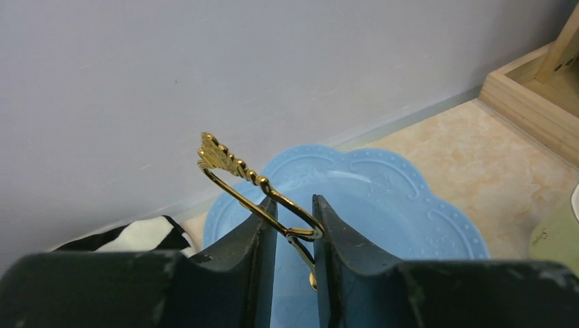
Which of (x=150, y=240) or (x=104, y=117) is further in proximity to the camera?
(x=150, y=240)

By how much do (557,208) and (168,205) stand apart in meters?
0.48

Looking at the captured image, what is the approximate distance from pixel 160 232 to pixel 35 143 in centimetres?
17.9

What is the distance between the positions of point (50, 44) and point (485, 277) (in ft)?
1.16

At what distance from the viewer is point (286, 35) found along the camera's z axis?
332 mm

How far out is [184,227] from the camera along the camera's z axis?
43.5 centimetres

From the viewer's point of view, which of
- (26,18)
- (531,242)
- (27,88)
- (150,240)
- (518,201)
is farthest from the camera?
(150,240)

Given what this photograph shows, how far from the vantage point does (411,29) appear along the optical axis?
381mm

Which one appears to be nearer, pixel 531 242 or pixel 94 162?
pixel 531 242

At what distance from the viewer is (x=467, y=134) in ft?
1.42

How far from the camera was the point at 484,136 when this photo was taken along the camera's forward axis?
1.397 ft

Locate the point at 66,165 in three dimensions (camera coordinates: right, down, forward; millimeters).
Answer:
(-277, 1, 355)

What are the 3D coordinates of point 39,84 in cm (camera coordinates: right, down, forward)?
(-24.7, -7.7, 28.2)

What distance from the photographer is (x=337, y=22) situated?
34.2 centimetres

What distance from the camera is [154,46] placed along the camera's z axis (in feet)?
0.96

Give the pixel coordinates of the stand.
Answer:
[292, 231]

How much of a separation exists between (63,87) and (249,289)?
0.33 meters

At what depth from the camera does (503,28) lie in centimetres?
43.1
